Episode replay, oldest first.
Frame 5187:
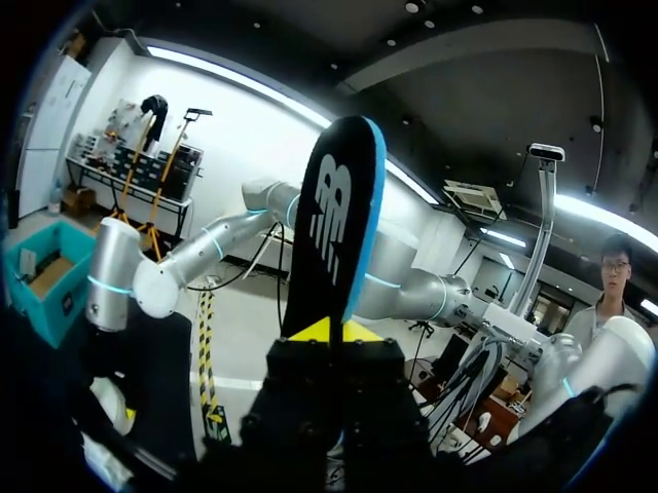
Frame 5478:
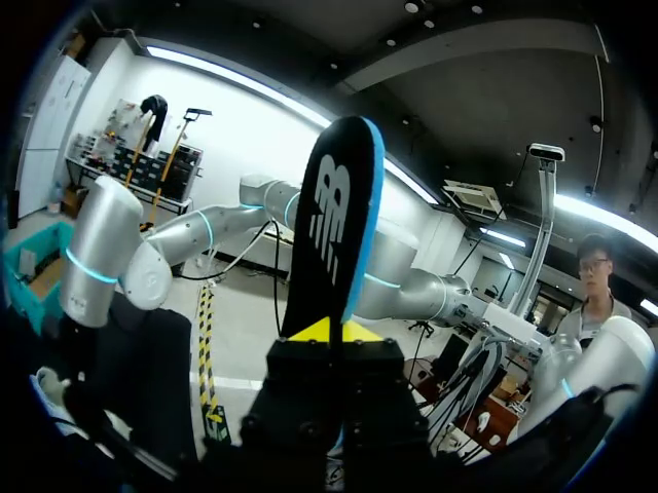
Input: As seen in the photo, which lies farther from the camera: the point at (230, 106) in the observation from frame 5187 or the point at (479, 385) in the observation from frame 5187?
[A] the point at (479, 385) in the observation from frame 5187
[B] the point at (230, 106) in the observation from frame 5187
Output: B
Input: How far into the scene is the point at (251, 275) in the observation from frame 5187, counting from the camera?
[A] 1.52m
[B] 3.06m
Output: B
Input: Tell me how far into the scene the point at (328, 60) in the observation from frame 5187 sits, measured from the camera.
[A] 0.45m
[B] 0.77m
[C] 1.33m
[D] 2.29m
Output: D
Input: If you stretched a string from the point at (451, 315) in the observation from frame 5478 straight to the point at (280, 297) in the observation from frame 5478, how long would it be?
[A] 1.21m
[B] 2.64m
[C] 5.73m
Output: B
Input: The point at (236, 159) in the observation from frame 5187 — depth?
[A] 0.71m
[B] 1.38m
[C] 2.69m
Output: C
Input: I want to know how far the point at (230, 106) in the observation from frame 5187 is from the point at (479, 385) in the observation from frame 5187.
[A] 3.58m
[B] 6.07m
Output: A
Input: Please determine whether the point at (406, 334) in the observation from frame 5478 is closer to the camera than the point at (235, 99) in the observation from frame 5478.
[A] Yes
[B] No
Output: B
